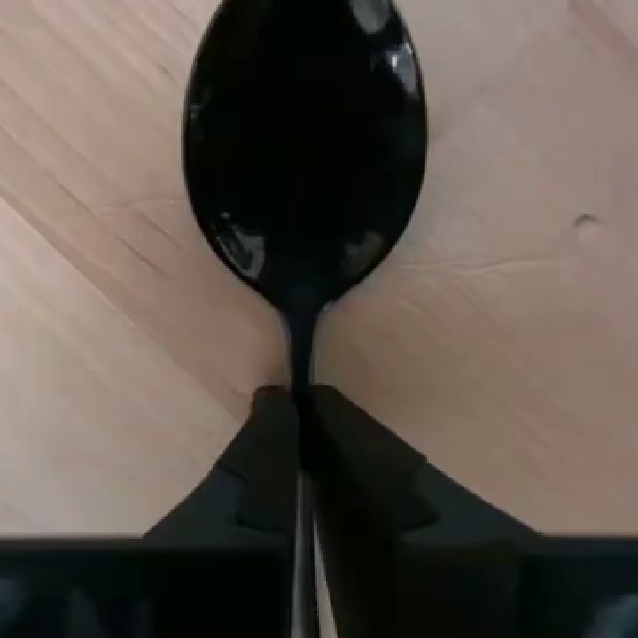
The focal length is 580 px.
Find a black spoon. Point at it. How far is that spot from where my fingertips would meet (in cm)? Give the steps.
Where the fingertips would meet: at (310, 414), depth: about 10.9 cm
Black spoon: at (303, 107), depth: about 8.9 cm
Forward = object depth - fingertip depth = 8.9 - 10.9 = -2.0 cm
Right of the fingertips: about -0.3 cm
Down from the fingertips: about -5.1 cm
Total distance = sqrt(forward^2 + right^2 + down^2) = sqrt((-2.0)^2 + (-0.3)^2 + (-5.1)^2) = 5.5 cm
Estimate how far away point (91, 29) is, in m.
0.093
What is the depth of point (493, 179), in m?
0.094
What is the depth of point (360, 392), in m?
0.101
